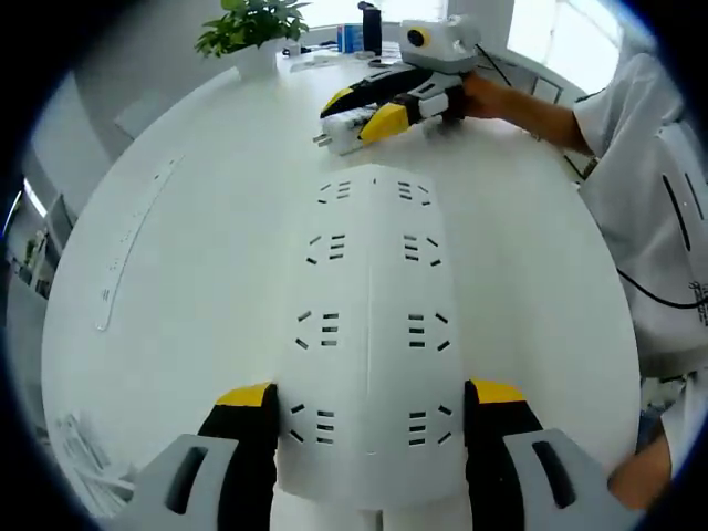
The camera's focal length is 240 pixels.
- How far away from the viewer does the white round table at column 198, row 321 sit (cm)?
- About 13.9 centimetres
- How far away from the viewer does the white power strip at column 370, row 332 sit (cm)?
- About 9.8 centimetres
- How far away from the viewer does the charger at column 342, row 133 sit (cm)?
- About 18.7 centimetres
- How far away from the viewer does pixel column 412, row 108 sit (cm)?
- About 17.0 centimetres
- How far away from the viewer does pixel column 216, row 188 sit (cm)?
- About 20.4 centimetres
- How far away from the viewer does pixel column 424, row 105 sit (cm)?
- About 17.0 centimetres
